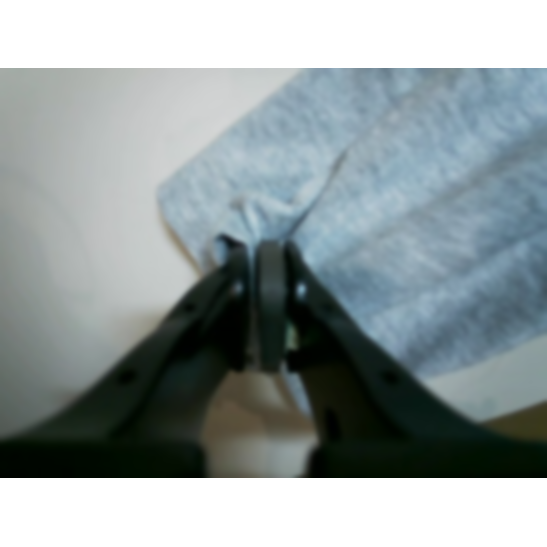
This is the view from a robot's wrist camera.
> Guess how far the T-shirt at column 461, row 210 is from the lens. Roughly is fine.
13 centimetres
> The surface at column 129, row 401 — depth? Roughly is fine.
6 centimetres
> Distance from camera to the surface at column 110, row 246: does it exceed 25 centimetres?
Nope
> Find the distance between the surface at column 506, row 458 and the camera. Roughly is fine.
4 centimetres
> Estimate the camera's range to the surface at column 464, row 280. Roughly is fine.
14 centimetres
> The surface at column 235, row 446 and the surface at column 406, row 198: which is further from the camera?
The surface at column 235, row 446
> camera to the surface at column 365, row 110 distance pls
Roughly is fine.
13 centimetres
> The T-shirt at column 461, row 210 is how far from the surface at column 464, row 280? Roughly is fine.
3 centimetres
